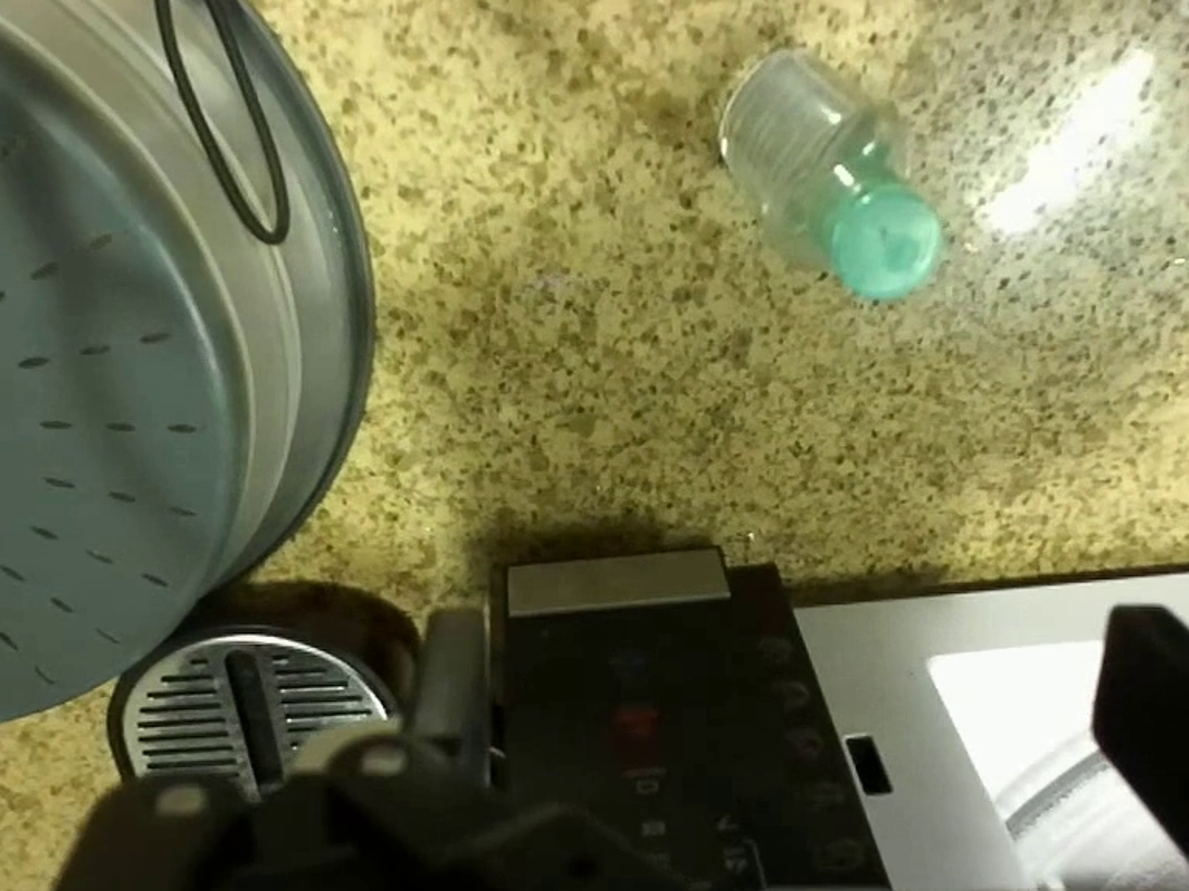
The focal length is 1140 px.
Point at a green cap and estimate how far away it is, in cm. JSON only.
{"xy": [887, 244], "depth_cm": 23.2}
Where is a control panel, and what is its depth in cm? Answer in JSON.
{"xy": [661, 696], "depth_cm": 32.6}
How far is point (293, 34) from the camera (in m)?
0.306
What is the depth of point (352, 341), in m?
0.345
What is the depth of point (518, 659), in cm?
34.3
